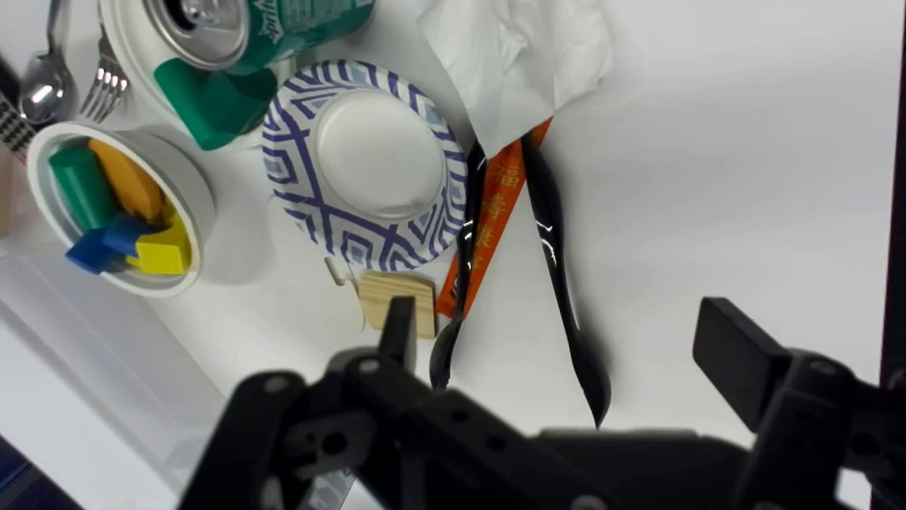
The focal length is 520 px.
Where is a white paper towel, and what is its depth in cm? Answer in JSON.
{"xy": [520, 64], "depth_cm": 31.6}
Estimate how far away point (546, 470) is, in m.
0.076
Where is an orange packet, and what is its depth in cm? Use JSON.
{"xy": [495, 205], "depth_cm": 36.7}
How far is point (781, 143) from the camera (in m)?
0.300
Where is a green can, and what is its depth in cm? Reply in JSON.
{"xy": [304, 28], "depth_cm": 25.2}
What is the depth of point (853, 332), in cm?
35.0
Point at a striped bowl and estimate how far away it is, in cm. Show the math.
Position in the image: (379, 156)
Endpoints: (304, 69), (425, 262)
Apparent span = √((425 - 304)² + (262 - 69)²) = 228 px
Physical span ≈ 15.1 cm
Distance from the camera = focal length × physical span / apparent span = 520 × 15.1 / 228 = 34.4 cm
